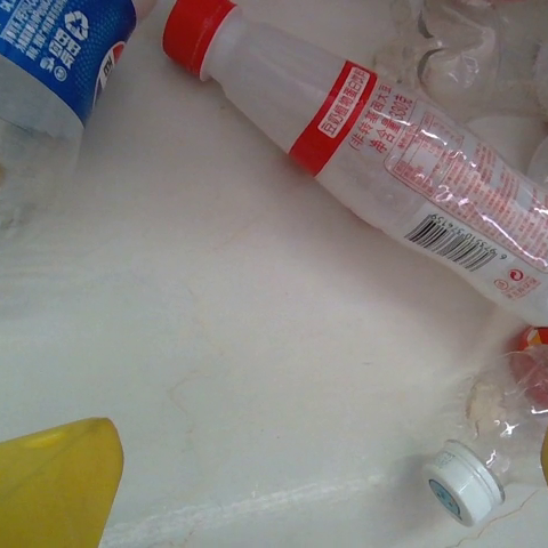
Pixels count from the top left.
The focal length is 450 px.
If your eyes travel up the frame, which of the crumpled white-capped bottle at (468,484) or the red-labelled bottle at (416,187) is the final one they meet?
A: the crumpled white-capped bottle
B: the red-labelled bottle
B
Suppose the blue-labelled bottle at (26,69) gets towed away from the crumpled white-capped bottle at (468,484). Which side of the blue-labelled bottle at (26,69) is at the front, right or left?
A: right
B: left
B
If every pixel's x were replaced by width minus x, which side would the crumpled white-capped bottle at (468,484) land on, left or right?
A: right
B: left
B
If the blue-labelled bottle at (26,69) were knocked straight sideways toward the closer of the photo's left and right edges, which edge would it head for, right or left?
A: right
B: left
B
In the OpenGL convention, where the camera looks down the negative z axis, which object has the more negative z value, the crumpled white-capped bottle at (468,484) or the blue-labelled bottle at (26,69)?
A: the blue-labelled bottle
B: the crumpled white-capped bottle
B
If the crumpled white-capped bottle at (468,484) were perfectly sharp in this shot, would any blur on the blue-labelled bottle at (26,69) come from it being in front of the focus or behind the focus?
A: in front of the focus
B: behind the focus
A
